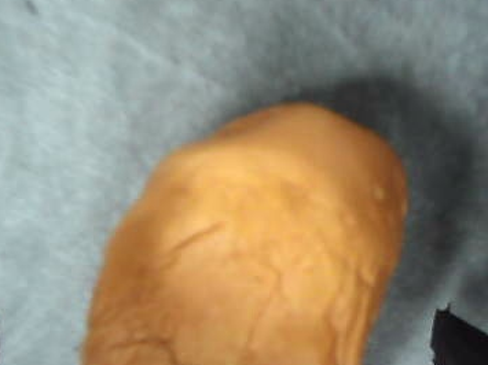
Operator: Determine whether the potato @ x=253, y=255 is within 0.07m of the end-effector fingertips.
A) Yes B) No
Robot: A
